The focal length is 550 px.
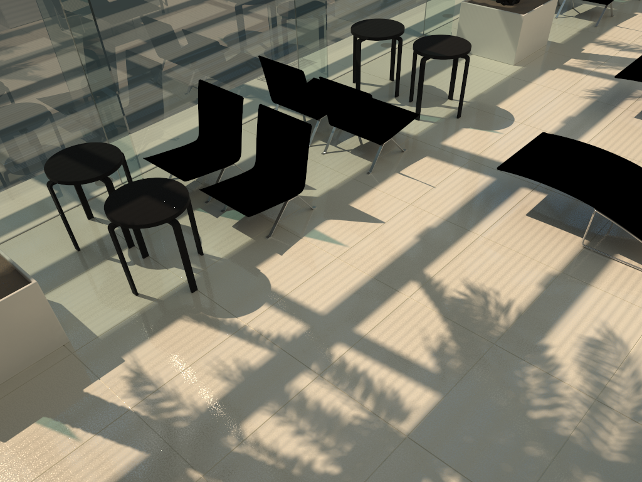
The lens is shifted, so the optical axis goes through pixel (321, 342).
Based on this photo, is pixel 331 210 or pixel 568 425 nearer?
pixel 568 425

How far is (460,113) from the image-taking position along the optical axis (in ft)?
22.3

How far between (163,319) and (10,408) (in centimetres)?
131

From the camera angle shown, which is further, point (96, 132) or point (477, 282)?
point (96, 132)

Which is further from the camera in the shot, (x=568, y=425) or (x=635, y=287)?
(x=635, y=287)

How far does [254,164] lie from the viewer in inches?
223

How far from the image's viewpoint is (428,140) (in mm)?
6488

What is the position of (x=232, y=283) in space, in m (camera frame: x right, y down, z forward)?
(-0.78, -0.52, 4.87)

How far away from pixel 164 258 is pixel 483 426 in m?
3.23

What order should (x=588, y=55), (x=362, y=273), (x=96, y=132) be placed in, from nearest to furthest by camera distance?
(x=362, y=273), (x=96, y=132), (x=588, y=55)

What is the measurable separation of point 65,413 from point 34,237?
236 cm

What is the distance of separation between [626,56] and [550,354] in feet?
20.6

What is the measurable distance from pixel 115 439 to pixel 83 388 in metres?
0.57

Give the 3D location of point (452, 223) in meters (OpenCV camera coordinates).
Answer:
(1.29, -1.17, 5.36)

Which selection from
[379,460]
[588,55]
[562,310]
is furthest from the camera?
[588,55]

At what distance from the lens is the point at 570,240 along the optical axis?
5129mm

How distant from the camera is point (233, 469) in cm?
362

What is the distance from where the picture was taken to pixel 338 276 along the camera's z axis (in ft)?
16.0

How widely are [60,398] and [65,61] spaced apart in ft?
10.4

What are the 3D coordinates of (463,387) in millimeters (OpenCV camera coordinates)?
(1046, 328, 4009)

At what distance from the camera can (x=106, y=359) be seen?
14.2 ft

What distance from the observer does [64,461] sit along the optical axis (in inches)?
146

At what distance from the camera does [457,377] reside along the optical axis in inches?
160
